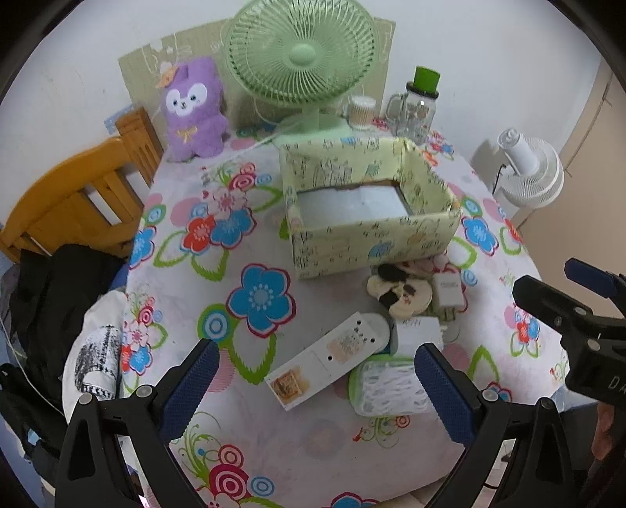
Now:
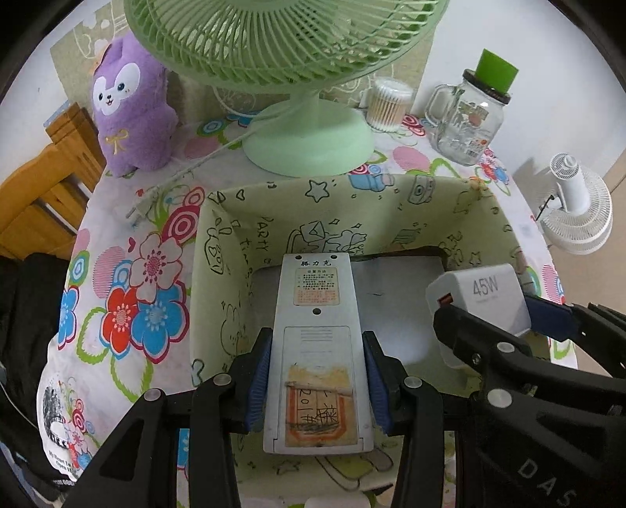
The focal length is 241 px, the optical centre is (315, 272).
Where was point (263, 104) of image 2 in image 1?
[280, 117]
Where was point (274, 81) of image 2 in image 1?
[299, 101]
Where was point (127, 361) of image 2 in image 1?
[206, 254]
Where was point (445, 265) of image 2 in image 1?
[399, 189]
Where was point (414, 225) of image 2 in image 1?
[375, 162]
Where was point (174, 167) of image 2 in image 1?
[226, 155]
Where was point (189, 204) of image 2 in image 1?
[244, 172]
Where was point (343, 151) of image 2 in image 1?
hidden
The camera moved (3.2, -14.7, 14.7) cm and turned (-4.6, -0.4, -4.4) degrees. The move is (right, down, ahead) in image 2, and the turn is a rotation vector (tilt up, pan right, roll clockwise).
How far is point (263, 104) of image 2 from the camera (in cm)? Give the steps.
Match in image 1: (280, 117)
Lens distortion: too large to triangulate
Depth ≈ 30.7 cm
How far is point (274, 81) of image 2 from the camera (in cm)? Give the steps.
Match in image 1: (299, 101)
Lens distortion: too large to triangulate
Depth ≈ 13.5 cm
